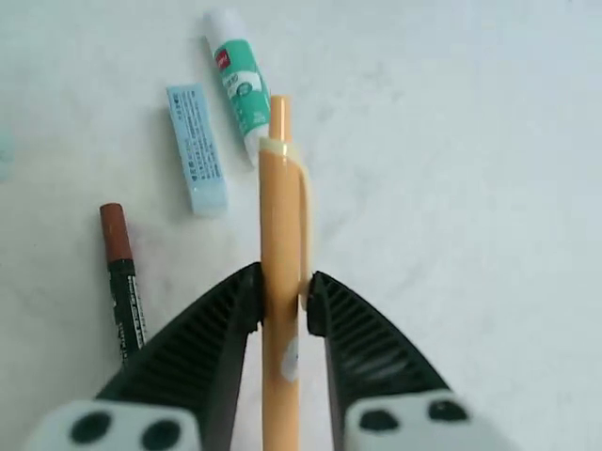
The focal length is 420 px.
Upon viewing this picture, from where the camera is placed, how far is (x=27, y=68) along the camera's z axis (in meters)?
0.223

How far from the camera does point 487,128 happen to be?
283mm

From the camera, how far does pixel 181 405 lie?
0.084m

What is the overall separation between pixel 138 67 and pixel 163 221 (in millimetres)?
95

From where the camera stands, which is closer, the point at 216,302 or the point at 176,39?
the point at 216,302

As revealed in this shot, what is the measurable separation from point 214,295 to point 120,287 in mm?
85

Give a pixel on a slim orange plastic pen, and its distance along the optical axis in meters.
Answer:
(280,216), 0.134 meters

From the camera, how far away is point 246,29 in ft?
0.871

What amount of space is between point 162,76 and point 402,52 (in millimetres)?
157

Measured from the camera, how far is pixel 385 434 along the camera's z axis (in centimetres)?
7.6

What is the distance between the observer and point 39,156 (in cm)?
20.6

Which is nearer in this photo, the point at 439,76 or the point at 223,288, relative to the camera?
the point at 223,288

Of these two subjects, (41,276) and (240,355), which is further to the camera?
(41,276)

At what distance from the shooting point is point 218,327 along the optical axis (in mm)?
111

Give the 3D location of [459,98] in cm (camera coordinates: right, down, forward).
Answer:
(10.0, -8.6, 28.5)

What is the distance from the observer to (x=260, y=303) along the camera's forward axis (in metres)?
0.137

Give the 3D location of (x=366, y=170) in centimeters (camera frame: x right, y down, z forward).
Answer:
(3.3, -3.3, 25.1)

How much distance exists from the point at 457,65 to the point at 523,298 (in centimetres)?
16.3
